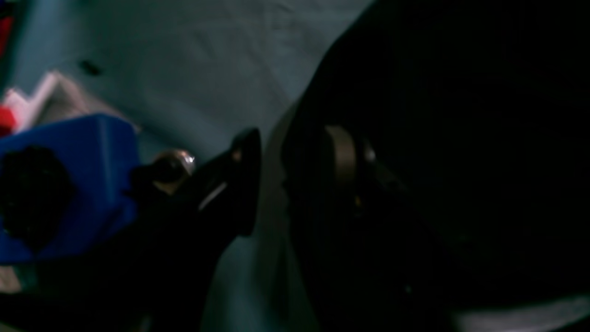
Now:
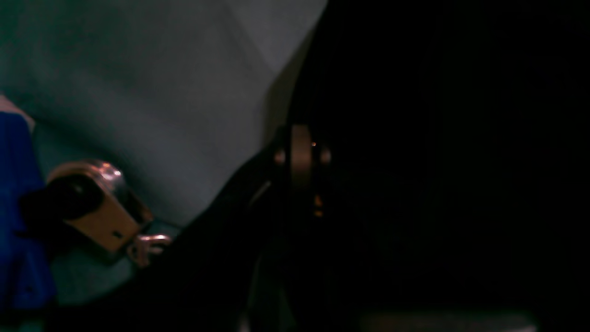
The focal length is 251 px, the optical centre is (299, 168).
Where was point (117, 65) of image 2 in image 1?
[199, 98]
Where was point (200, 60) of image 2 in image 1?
[249, 96]
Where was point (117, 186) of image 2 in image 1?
[194, 167]
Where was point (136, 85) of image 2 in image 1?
[209, 109]
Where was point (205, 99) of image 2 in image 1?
[250, 119]
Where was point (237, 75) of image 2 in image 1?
[270, 106]
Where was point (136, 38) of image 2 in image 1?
[212, 83]
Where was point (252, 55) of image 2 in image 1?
[280, 95]
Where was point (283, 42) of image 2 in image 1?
[298, 88]
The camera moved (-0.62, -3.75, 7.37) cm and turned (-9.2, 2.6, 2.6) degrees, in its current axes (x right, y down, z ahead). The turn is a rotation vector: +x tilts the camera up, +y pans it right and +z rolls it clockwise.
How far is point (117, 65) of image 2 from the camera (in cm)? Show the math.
Match in image 1: (199, 98)
Lens distortion: small
Without the rotation = (199, 98) rotated by (9.2, -2.6, -2.6) degrees = (175, 56)
Parallax in x = 175 − 117 = 58 px
Pixels from centre = 175 − 299 = -124 px
Depth = (focal length × move right − pixels from centre × move ahead) / parallax = (251 × (-0.62) − (-124) × 7.37) / 58 = (-155.62 − (-913.88)) / 58 = 758.26 / 58 = 13.1 cm
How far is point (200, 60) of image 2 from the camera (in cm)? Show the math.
Match in image 1: (249, 96)
Lens distortion: small
Without the rotation = (249, 96) rotated by (9.2, -2.6, -2.6) degrees = (229, 52)
Parallax in x = 229 − 200 = 29 px
Pixels from centre = 229 − 299 = -70 px
Depth = (focal length × move right − pixels from centre × move ahead) / parallax = (251 × (-0.62) − (-70) × 7.37) / 29 = (-155.62 − (-515.9)) / 29 = 360.28 / 29 = 12.4 cm
